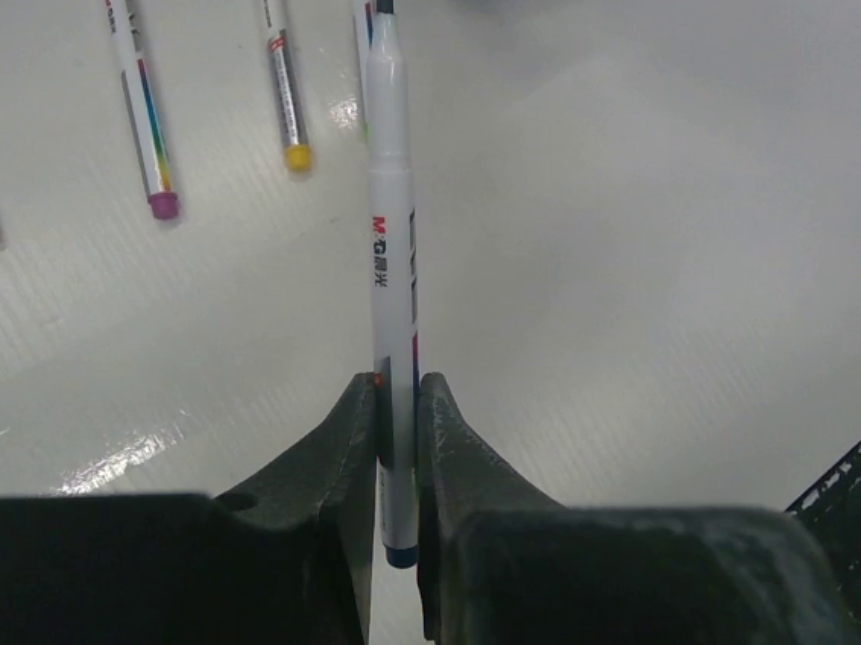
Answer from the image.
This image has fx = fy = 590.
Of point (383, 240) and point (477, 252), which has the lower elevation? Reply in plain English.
Of point (383, 240) and point (477, 252), point (477, 252) is lower.
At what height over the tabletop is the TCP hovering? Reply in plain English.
The fingertips are 86 mm off the tabletop.
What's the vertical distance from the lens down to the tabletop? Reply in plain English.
The lens's height over the tabletop is 233 mm.
